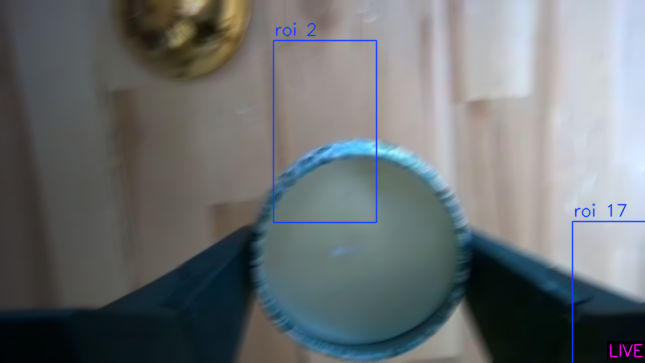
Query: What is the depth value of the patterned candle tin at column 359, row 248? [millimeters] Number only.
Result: 94
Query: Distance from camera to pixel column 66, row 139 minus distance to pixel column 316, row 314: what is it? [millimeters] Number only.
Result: 74
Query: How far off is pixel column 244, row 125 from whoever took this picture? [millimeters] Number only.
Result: 173
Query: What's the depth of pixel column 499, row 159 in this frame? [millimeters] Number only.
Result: 178
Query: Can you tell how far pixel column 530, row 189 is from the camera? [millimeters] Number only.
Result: 180
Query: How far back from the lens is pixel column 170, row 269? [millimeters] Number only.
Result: 180
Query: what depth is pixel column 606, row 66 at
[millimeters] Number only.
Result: 174
